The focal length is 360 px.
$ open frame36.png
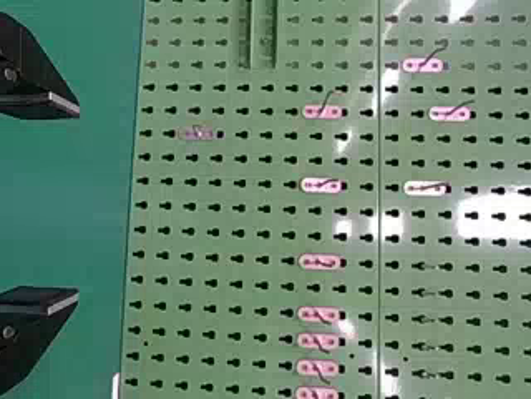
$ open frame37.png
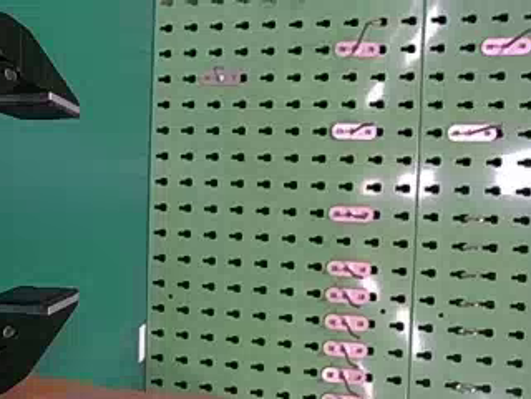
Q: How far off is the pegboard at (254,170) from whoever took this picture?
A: Estimated at 70.1 cm.
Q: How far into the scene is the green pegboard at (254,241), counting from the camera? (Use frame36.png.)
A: Approximately 73.3 cm.
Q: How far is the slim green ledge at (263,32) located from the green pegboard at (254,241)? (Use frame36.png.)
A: Estimated: 44.9 cm.
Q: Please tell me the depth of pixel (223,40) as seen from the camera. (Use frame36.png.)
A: 78.2 cm.
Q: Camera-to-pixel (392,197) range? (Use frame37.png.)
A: About 68.9 cm from the camera.
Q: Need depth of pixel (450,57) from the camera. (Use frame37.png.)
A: 68.2 cm from the camera.
